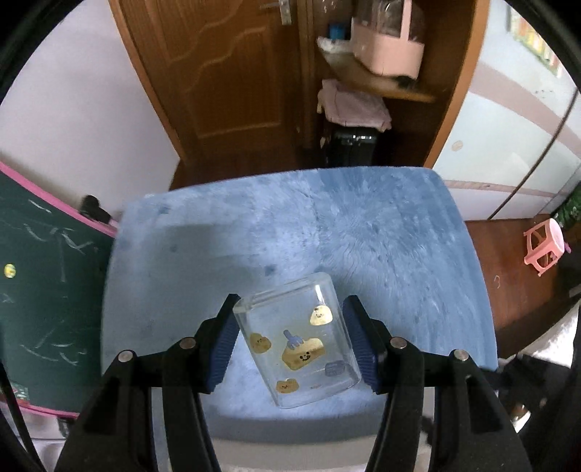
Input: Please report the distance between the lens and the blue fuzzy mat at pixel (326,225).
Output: 33 centimeters
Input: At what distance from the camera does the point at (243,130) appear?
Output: 121 centimeters
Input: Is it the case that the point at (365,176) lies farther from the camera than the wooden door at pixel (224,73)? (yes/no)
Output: No
